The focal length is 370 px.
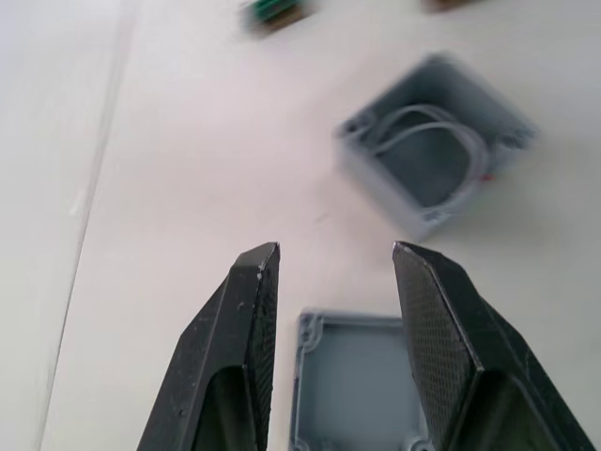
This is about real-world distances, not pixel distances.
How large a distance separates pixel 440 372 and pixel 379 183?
0.12 metres

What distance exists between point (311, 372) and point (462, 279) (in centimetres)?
13.1

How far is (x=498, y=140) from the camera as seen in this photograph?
0.579 feet

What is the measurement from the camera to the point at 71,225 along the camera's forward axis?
9.45 inches

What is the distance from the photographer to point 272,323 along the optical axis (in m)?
0.08

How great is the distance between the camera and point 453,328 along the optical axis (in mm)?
64

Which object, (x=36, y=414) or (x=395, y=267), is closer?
(x=395, y=267)

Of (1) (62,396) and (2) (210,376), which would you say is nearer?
(2) (210,376)

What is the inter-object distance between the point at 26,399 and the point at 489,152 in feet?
0.94

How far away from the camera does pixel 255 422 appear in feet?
0.21

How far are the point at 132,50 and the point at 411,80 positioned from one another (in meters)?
0.22

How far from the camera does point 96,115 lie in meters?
0.27

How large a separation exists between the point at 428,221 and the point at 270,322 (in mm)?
119

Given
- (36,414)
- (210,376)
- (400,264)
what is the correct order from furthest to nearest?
(36,414)
(400,264)
(210,376)

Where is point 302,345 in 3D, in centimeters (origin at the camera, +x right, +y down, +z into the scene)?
(0.1, 6.2, 18.9)

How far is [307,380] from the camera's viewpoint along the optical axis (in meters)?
0.18

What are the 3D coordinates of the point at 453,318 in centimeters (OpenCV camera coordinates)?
(2.6, 1.6, 6.5)

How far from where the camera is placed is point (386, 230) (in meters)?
0.20

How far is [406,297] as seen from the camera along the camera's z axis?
0.301 feet

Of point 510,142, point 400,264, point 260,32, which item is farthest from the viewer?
point 260,32

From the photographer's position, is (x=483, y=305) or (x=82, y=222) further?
(x=82, y=222)

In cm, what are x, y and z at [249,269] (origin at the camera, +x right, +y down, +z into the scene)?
(-1.1, 0.9, 7.7)

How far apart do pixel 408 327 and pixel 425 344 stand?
0.047 ft
